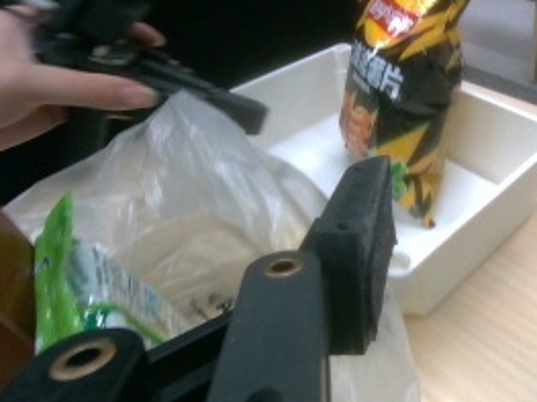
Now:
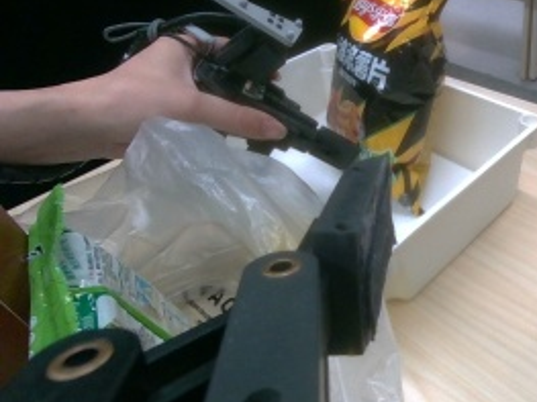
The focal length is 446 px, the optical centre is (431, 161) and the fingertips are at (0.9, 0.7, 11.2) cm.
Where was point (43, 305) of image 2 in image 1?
[51, 324]
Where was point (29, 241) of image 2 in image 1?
[35, 253]
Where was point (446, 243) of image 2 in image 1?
[462, 258]
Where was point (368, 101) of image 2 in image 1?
[381, 109]
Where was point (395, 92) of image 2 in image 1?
[408, 102]
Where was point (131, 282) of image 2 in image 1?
[140, 295]
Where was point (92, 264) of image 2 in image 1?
[101, 278]
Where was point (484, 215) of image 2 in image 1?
[502, 228]
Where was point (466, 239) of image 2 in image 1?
[483, 254]
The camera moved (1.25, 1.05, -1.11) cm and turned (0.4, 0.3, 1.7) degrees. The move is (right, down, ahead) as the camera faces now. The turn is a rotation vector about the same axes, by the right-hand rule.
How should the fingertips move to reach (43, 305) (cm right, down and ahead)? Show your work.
Same point in image 1: (51, 324)
Lens distortion: small
Corrected for the turn = (51, 324) rotated by (-0.4, -0.3, -1.7) degrees = (51, 340)
Parallax in y = 340 - 305 = 35 px
Pixels from centre = 340 - 161 = 179 px
Depth = (focal length * move down - pixels from centre * move ahead) / parallax = (446 * 1.05 - 179 * (-1.11)) / 35 = (468.3 - (-198.69)) / 35 = 666.99 / 35 = 19.1 cm
Right of the camera: about -16.8 cm
Down from the camera: about 6.2 cm
Offset = (right, down, depth) - fingertips = (-16.8, 6.2, 19.1) - (0.9, 0.7, 11.2) = (-17.7, 5.5, 7.9) cm
Between the fingers? no
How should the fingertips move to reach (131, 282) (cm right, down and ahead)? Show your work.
Same point in image 1: (140, 295)
Lens distortion: small
Corrected for the turn = (140, 295) rotated by (-0.4, -0.3, -1.7) degrees = (140, 308)
Parallax in y = 308 - 282 = 26 px
Pixels from centre = 308 - 161 = 147 px
Depth = (focal length * move down - pixels from centre * move ahead) / parallax = (446 * 1.05 - 147 * (-1.11)) / 26 = (468.3 - (-163.17)) / 26 = 631.47 / 26 = 24.3 cm
Right of the camera: about -16.6 cm
Down from the camera: about 6.7 cm
Offset = (right, down, depth) - fingertips = (-16.6, 6.7, 24.3) - (0.9, 0.7, 11.2) = (-17.5, 6.0, 13.1) cm
Between the fingers? no
